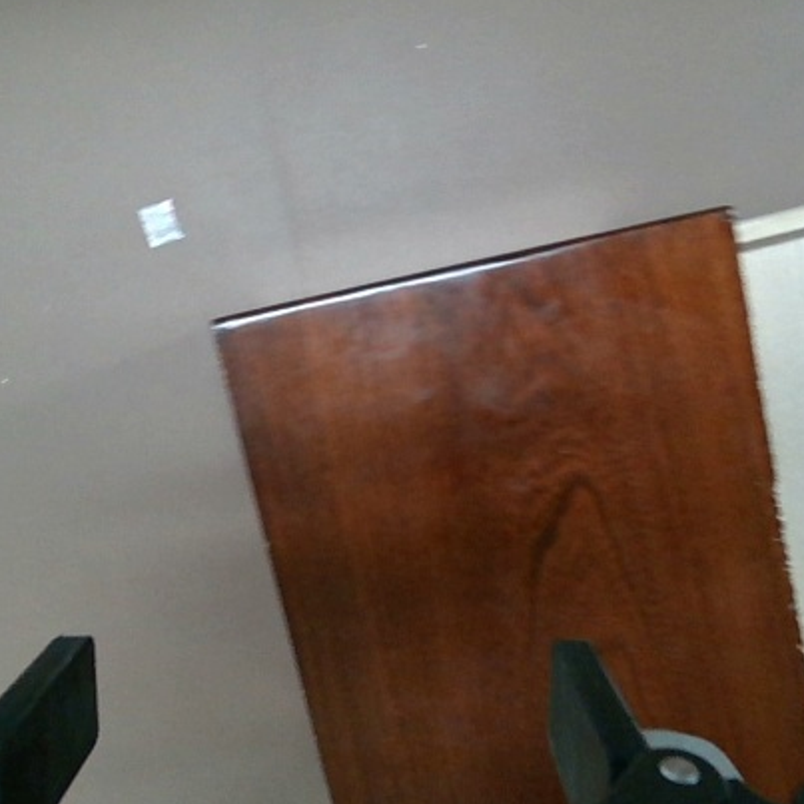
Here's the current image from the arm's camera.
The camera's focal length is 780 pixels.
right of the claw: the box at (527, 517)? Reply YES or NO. YES
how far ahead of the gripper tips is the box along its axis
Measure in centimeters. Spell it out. Twenty-two centimetres
